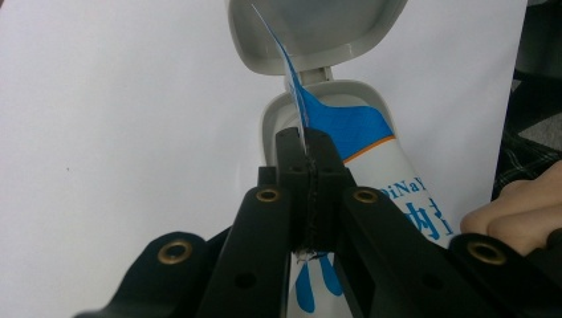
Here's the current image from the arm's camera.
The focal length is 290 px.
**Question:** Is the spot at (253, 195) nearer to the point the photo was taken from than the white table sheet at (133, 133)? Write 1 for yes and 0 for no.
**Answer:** 1

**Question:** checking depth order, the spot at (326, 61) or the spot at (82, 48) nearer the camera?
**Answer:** the spot at (326, 61)

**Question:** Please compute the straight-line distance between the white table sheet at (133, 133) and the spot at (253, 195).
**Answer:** roughly 9.0 inches

